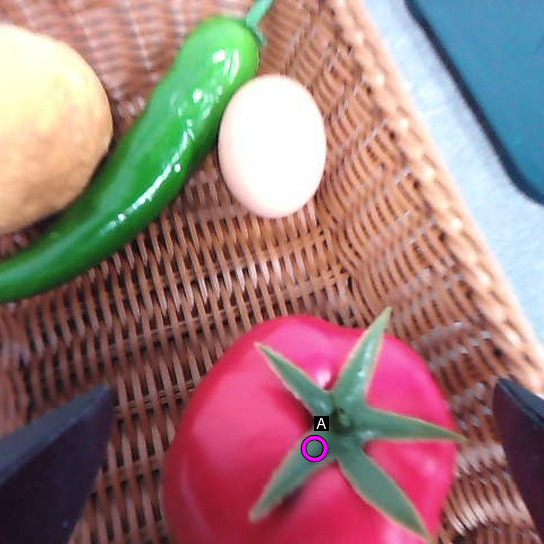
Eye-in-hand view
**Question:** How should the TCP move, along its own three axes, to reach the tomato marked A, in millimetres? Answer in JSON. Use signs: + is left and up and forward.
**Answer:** {"left_mm": -1, "up_mm": -12, "forward_mm": -4}

